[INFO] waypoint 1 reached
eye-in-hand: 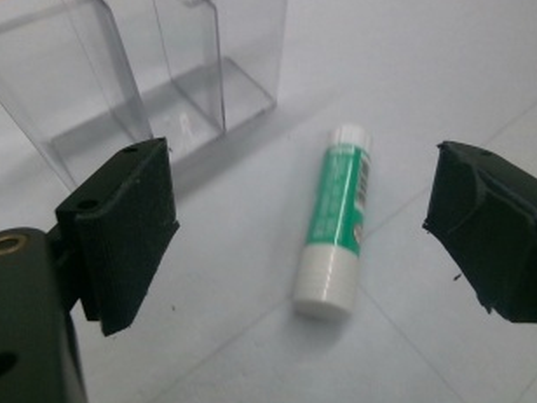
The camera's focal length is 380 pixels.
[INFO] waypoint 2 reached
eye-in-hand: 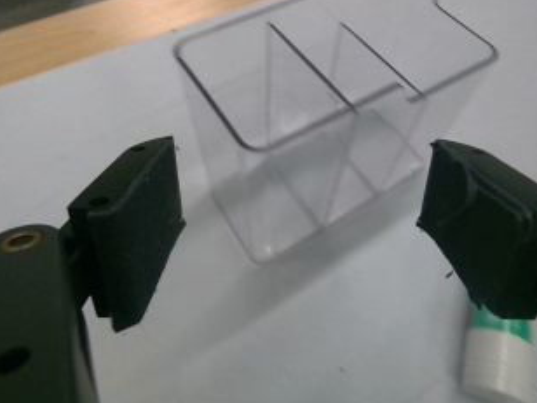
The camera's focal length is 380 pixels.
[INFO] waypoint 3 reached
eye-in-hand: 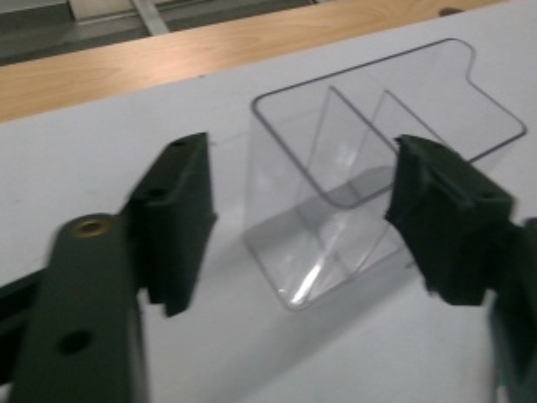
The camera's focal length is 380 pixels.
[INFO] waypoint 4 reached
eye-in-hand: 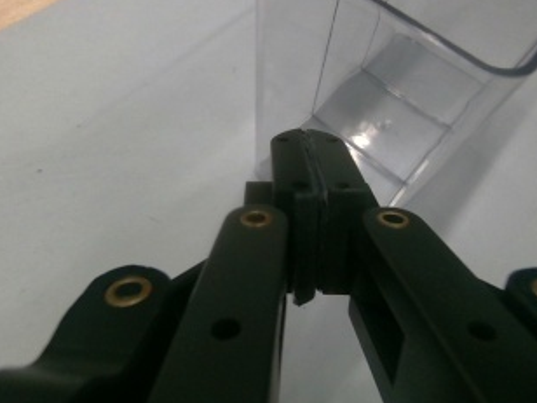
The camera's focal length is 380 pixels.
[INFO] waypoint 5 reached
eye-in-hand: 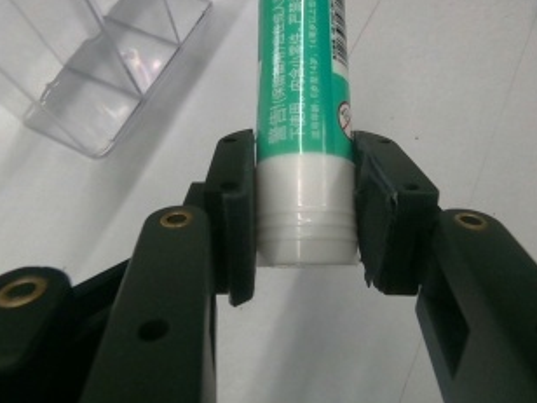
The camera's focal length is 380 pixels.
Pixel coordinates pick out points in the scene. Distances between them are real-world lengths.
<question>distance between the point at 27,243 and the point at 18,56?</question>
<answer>Around 10.8 cm.</answer>
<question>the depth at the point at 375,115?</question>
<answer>Around 20.8 cm.</answer>
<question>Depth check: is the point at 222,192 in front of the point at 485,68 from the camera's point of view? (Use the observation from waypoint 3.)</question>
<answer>Yes.</answer>
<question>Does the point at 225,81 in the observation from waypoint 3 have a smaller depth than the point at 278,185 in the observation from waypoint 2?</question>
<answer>No.</answer>
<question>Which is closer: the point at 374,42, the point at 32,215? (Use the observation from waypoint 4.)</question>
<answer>The point at 32,215.</answer>
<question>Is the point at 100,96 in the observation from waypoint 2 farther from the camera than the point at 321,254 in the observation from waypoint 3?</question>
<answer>Yes.</answer>
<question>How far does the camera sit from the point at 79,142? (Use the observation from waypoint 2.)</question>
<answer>Around 24.4 cm.</answer>
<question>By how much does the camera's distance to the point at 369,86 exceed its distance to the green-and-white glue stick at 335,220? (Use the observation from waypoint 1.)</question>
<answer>Around 7.8 cm.</answer>
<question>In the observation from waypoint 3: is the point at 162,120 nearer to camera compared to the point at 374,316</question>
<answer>No.</answer>
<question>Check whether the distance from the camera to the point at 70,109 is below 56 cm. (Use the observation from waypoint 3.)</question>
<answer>Yes.</answer>
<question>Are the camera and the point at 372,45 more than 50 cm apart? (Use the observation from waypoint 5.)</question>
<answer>No.</answer>
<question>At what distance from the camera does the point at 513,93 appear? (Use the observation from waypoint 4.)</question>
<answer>Around 19.1 cm.</answer>
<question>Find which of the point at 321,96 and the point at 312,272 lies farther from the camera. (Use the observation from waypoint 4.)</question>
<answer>The point at 321,96.</answer>
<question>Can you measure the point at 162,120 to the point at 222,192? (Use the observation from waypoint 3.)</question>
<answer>Around 7.8 cm.</answer>
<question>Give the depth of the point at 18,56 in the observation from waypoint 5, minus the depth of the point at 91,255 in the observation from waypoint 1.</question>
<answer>14.1 cm.</answer>
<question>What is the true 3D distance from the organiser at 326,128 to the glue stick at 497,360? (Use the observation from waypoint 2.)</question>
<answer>Around 12.4 cm.</answer>
